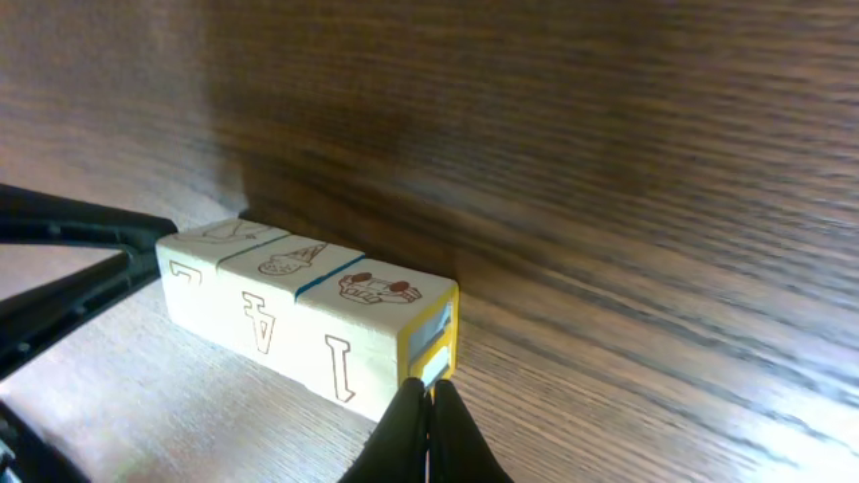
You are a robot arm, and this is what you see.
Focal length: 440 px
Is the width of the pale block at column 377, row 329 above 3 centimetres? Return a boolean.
true
